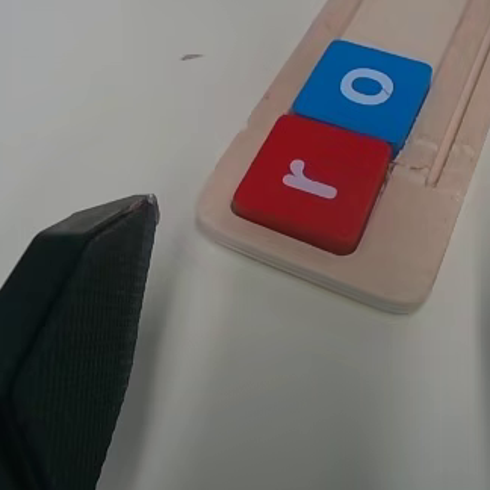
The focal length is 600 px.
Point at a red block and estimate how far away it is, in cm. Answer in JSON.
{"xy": [313, 180], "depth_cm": 14.2}
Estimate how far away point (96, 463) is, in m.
0.075
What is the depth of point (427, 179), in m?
0.149
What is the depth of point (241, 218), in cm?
14.2
